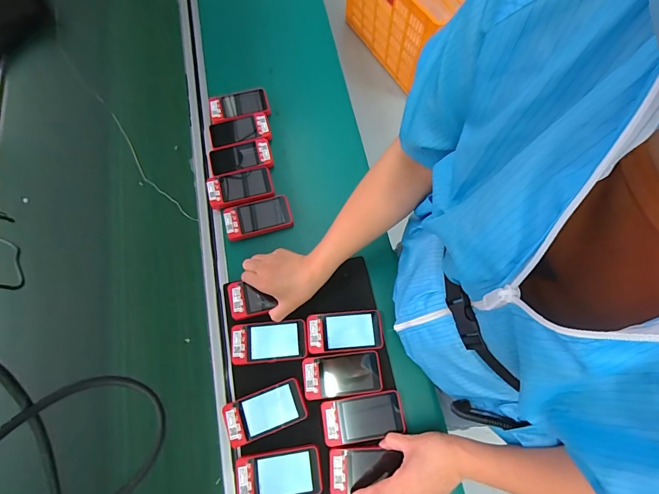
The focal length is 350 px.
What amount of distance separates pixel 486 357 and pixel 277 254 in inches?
13.07

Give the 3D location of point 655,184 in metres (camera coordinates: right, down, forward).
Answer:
(0.172, -0.033, 0.187)

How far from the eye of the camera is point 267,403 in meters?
0.536

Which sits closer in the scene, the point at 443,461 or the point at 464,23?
the point at 464,23

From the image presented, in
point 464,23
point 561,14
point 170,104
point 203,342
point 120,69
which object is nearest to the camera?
point 561,14

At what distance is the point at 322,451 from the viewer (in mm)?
517

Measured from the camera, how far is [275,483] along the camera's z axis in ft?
1.650

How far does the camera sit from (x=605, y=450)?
21.8 centimetres

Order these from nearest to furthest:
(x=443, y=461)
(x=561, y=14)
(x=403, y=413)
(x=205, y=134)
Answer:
(x=561, y=14)
(x=443, y=461)
(x=403, y=413)
(x=205, y=134)

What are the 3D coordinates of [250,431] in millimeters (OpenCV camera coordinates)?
(-116, 272, 520)

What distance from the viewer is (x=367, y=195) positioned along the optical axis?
45.3 centimetres

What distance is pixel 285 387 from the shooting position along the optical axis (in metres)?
0.544

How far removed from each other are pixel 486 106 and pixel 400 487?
1.495 feet

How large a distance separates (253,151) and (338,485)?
0.591 meters

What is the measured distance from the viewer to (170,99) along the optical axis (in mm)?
784

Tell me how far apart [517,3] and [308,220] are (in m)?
0.512

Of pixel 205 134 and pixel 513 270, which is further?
pixel 205 134

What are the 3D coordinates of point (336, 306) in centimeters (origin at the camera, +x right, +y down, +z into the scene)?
(1.2, 9.8, 58.5)

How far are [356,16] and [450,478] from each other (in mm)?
1972

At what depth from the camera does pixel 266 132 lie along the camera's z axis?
708mm

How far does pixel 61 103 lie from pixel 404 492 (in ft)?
3.831

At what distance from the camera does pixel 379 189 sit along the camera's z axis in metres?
0.443

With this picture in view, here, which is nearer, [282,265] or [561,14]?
[561,14]
